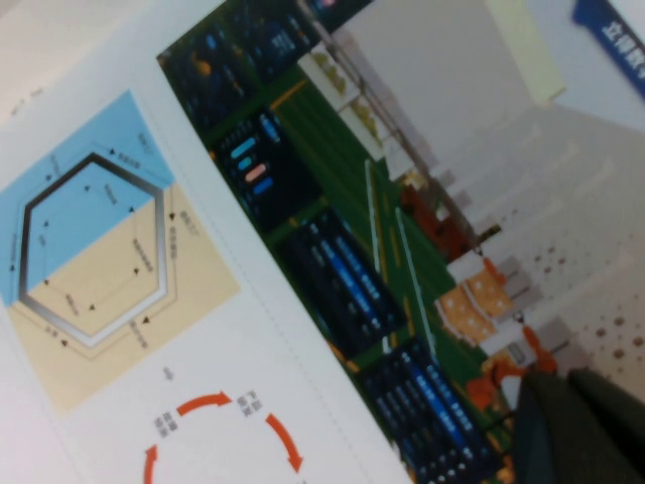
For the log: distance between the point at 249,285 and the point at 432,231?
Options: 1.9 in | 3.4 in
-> 1.9 in
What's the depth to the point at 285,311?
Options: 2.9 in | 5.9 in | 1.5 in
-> 5.9 in
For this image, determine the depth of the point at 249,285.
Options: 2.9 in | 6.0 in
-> 6.0 in
